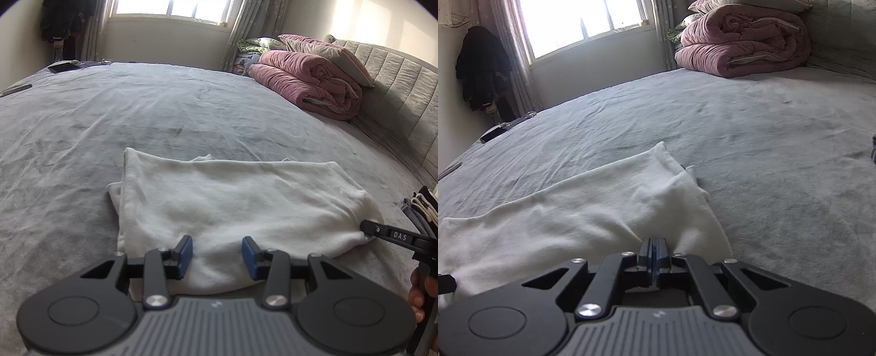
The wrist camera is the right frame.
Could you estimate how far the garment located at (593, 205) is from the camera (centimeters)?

21.4 cm

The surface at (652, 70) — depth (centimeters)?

227.0 cm

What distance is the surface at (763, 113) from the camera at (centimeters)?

38.3 cm

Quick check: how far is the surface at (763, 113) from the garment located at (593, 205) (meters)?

0.340 m

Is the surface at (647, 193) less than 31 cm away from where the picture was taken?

Yes

